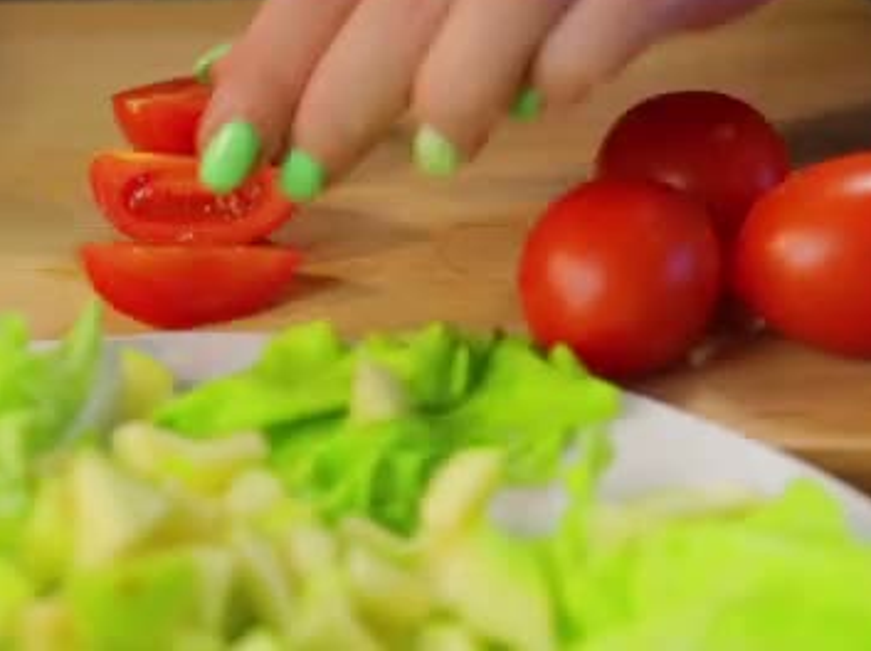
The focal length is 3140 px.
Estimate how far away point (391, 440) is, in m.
0.492
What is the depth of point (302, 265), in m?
0.589
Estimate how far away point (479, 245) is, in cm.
59.3
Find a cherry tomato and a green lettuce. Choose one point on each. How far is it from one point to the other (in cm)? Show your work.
Cherry tomato: at (869, 255), depth ~ 53.6 cm
Green lettuce: at (415, 417), depth ~ 50.4 cm
Gap in the image plane ~ 8.3 cm
Depth gap = 53.6 - 50.4 = 3.2 cm
Total distance = sqrt(gap in the image plane**2 + depth gap**2) = sqrt(8.3**2 + 3.2**2) = 8.9 cm
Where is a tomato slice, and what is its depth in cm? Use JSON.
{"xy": [188, 279], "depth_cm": 56.6}
